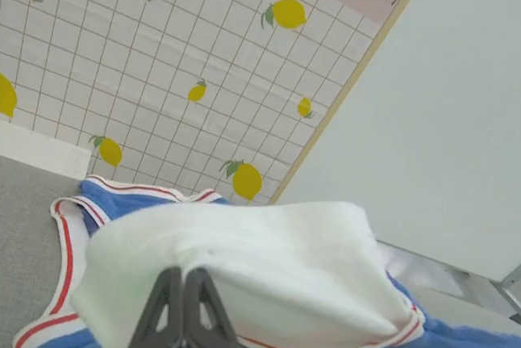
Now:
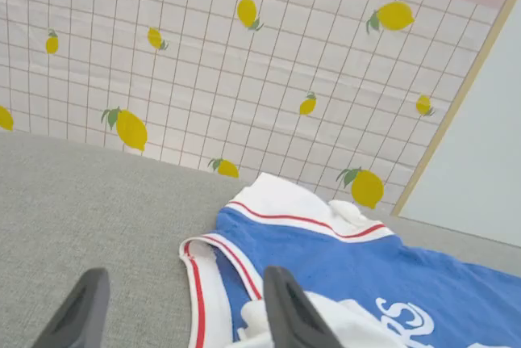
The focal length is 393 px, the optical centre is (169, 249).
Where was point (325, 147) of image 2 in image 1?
[211, 137]
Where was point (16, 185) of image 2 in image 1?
out of view
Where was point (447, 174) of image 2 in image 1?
[316, 169]
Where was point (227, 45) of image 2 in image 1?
[114, 11]
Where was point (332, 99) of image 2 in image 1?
[222, 89]
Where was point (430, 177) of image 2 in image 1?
[301, 170]
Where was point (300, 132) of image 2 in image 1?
[188, 118]
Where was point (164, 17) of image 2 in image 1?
out of view
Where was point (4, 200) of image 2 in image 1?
out of view
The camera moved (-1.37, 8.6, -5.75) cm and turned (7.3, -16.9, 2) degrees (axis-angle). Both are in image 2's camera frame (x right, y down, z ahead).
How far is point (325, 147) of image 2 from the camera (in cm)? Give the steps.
In image 1: (211, 137)
Lens distortion: small
With the camera's turn undone = (211, 137) rotated by (-7.3, 16.9, -2) degrees = (329, 180)
Shift in y = 180 - 147 = 33 px
Pixels from centre = 180 - 249 = -69 px
Depth = (focal length * move down - pixels from centre * move ahead) / shift = (393 * 8.6 - (-69) * (-5.75)) / 33 = (3379.8 - 396.75) / 33 = 2983.05 / 33 = 90.4 cm
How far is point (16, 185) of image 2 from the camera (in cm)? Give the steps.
In image 1: out of view, so can't triangulate
Estimated depth: about 36.5 cm
